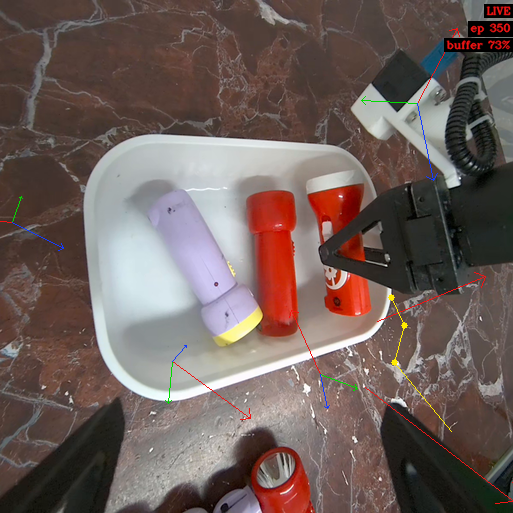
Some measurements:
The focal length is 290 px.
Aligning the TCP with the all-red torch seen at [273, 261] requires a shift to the right.
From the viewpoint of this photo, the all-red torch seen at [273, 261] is twenty-five centimetres away.
